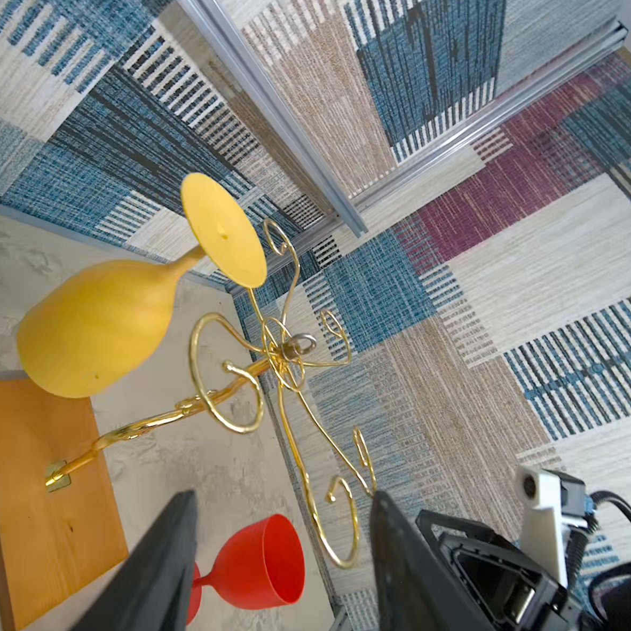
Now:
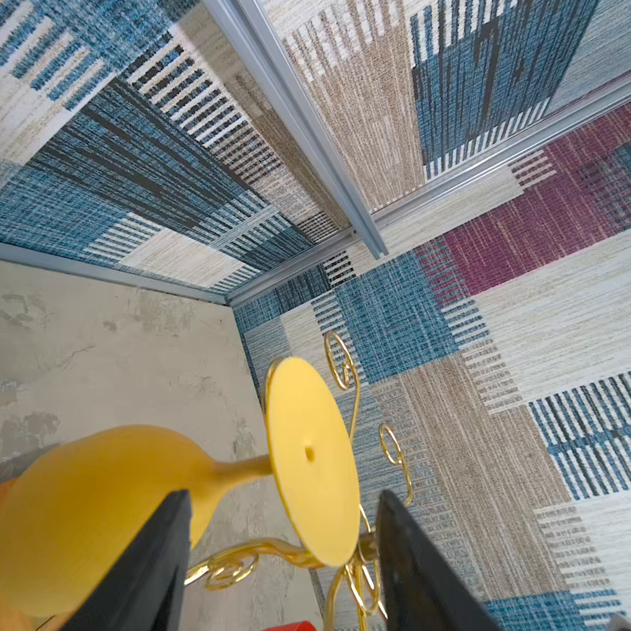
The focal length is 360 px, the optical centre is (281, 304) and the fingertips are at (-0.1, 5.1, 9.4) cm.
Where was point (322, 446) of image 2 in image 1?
[234, 234]
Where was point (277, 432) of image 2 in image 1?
[197, 221]
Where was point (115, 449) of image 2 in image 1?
[100, 267]
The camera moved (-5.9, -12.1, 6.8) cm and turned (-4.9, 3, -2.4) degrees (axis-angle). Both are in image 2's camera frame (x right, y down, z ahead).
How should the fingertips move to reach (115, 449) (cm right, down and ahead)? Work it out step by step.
Same point in image 1: (100, 267)
Lens distortion: small
Corrected for the turn = (100, 267) rotated by (4.9, -3, 2.4) degrees = (75, 226)
Shift in y = 226 − 449 = -223 px
Pixels from centre = 226 − 304 = -78 px
Depth = (focal length × move down − pixels from centre × move ahead) / shift = (360 × (-12.1) − (-78) × 6.8) / (-223) = (-4356 − (-530.4)) / (-223) = -3825.6 / (-223) = 17.2 cm
Right of the camera ≈ -7.9 cm
Down from the camera ≈ 6.5 cm
Offset = (right, down, depth) − fingertips = (-7.9, 6.5, 17.2) − (-0.1, 5.1, 9.4) = (-7.8, 1.4, 7.8) cm
Between the fingers? no
